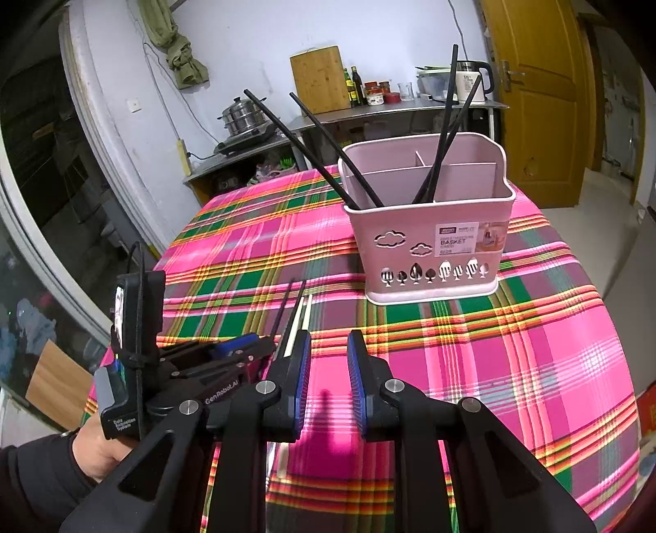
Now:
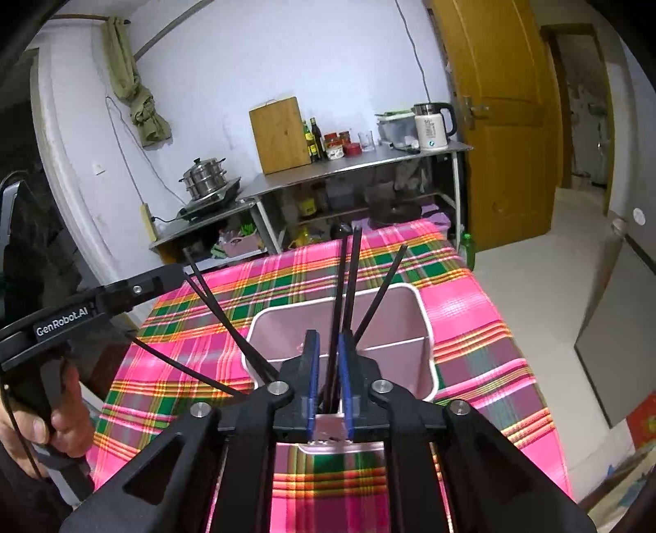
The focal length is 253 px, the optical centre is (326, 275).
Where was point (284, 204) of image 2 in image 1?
[322, 144]
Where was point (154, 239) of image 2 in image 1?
[189, 173]
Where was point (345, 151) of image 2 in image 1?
[385, 98]
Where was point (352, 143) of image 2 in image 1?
[392, 93]
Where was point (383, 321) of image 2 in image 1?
[454, 165]
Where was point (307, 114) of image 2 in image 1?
[348, 63]
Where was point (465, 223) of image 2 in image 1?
hidden
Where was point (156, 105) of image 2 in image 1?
[193, 51]
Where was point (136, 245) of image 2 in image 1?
[170, 179]
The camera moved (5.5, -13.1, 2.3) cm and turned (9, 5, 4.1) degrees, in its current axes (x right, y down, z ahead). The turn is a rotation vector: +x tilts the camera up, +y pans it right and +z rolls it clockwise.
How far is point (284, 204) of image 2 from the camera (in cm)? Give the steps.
Match in image 1: (322, 144)
Lens distortion: too large to triangulate
Estimated depth: about 148.3 cm
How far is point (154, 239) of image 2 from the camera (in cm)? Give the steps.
Match in image 1: (189, 173)
Lens distortion: too large to triangulate
Estimated depth: about 125.1 cm
